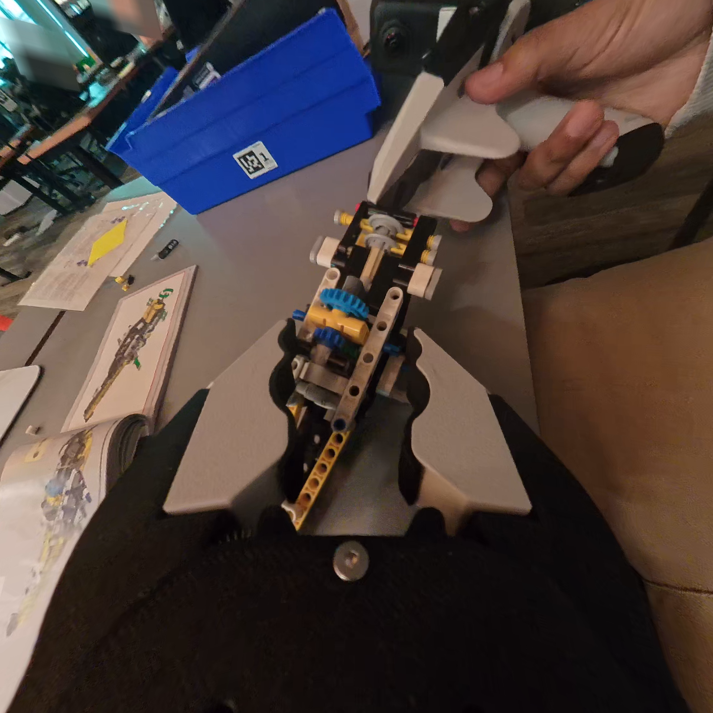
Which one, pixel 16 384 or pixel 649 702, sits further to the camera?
pixel 16 384

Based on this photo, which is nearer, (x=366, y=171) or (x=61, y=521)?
(x=61, y=521)

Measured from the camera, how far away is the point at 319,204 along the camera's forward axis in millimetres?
304

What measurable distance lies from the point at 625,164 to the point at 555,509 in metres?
0.21

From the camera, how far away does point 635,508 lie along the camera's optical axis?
5.66 inches

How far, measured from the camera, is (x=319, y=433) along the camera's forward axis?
13.7cm

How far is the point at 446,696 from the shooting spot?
0.04 meters

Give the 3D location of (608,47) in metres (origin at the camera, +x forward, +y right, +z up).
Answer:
(0.143, 0.120, 0.148)

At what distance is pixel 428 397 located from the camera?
3.65 inches

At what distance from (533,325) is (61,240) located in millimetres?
4597

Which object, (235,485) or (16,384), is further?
(16,384)

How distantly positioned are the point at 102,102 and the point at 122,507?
96.71 inches

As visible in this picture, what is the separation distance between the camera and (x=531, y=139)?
177 mm

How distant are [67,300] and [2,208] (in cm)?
703.7

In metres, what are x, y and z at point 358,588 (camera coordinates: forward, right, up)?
(0.047, 0.000, -0.036)

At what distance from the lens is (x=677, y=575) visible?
0.13m

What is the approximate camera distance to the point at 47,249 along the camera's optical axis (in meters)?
3.24

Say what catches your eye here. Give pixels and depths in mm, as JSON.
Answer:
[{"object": "grey table", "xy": [247, 247], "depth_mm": 320}, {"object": "open book", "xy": [127, 347], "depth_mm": 319}, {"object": "lego model", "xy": [366, 308], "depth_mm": 129}, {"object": "blue gears", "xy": [341, 305], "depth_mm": 124}, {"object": "blue bin", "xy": [262, 116], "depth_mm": 298}]
